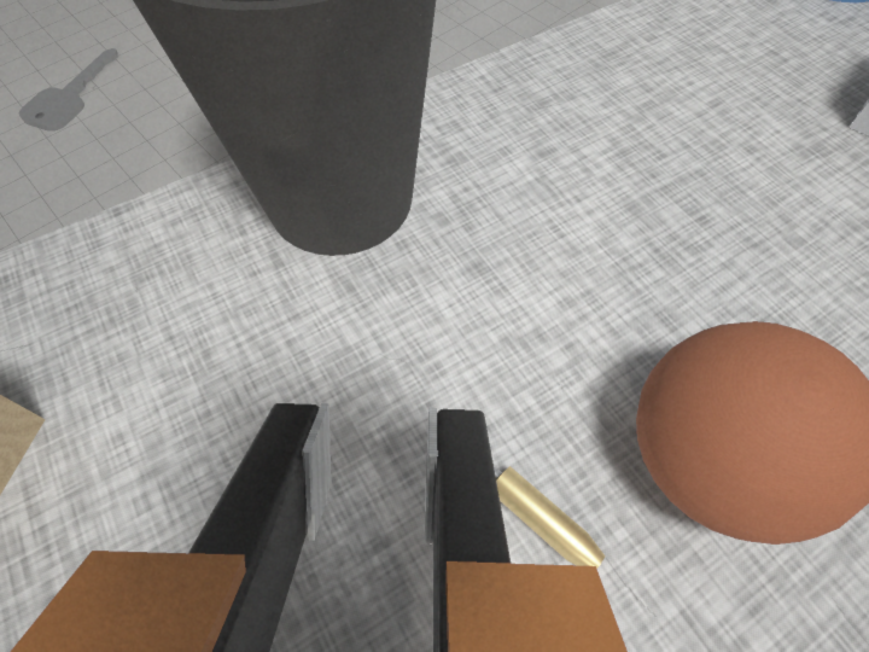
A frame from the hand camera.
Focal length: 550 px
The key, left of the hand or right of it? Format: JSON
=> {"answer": "left"}
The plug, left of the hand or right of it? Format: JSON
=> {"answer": "right"}
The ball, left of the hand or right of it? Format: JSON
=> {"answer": "right"}
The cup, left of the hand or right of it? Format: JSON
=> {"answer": "left"}
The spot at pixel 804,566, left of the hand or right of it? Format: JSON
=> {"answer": "right"}
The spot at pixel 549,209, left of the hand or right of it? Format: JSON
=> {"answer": "right"}
